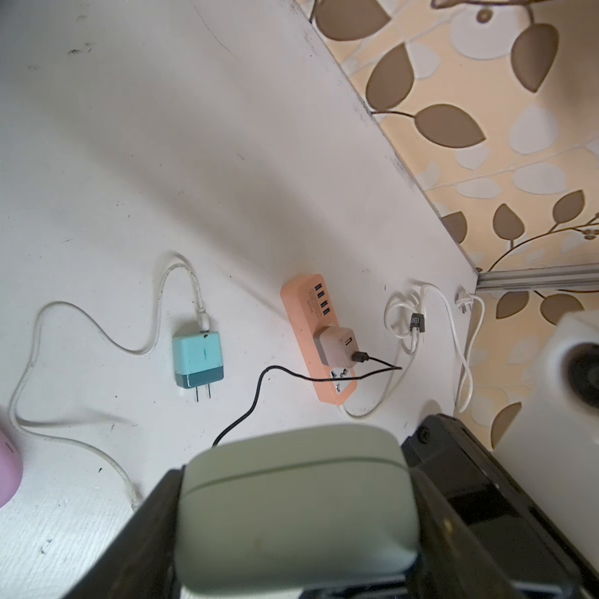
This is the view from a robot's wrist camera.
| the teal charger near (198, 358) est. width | 4 centimetres |
